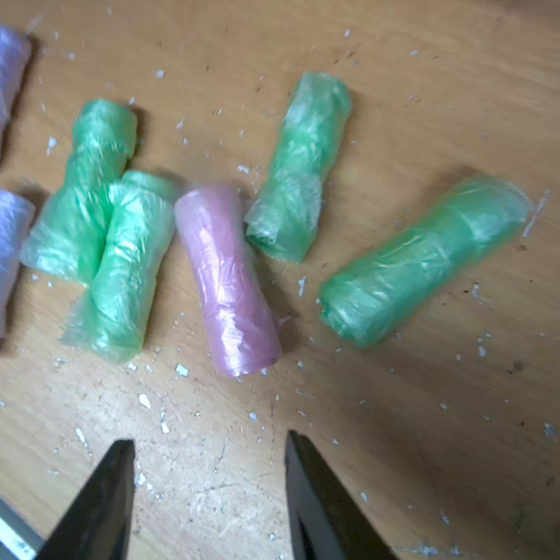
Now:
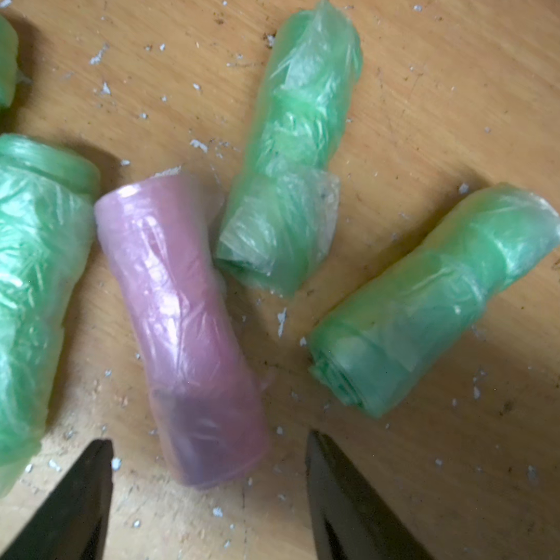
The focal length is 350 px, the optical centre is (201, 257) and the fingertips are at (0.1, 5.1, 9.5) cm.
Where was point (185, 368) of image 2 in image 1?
[222, 296]
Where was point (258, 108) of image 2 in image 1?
[277, 141]
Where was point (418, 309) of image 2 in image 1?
[392, 266]
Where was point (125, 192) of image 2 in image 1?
[189, 195]
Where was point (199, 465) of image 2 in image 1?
[229, 356]
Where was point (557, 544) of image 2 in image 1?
out of view
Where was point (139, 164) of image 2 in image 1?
[204, 182]
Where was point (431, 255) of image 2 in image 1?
[409, 229]
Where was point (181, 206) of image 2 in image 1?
[222, 201]
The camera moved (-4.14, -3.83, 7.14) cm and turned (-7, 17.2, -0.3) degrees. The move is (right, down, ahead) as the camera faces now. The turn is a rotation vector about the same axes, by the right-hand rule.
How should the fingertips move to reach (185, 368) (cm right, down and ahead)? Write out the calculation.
In image 1: (222, 296)
Lens distortion: small
Without the rotation = (222, 296) rotated by (7, -17.2, 0.3) degrees = (115, 253)
Shift in y = 253 - 368 = -115 px
Pixels from centre = 253 - 257 = -4 px
Depth = (focal length * move down - pixels from centre * move ahead) / shift = (350 * (-3.83) - (-4) * 7.14) / (-115) = (-1340.5 - (-28.56)) / (-115) = -1311.94 / (-115) = 11.4 cm
Right of the camera: about -0.5 cm
Down from the camera: about 3.4 cm
Offset = (right, down, depth) - fingertips = (-0.5, 3.4, 11.4) - (0.1, 5.1, 9.5) = (-0.6, -1.7, 1.9) cm
Between the fingers? no
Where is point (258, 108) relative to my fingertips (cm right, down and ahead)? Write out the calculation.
In image 1: (277, 141)
Lens distortion: small
Without the rotation = (277, 141) rotated by (7, -17.2, 0.3) degrees = (172, 94)
Shift in x = 172 - 258 = -86 px
Pixels from centre = 172 - 201 = -29 px
Depth = (focal length * move right - pixels from centre * move ahead) / shift = (350 * (-4.14) - (-29) * 7.14) / (-86) = (-1449 - (-207.06)) / (-86) = -1241.94 / (-86) = 14.4 cm
Right of the camera: about 2.4 cm
Down from the camera: about -5.7 cm
Offset = (right, down, depth) - fingertips = (2.4, -5.7, 14.4) - (0.1, 5.1, 9.5) = (2.3, -10.8, 4.9) cm
Between the fingers? no
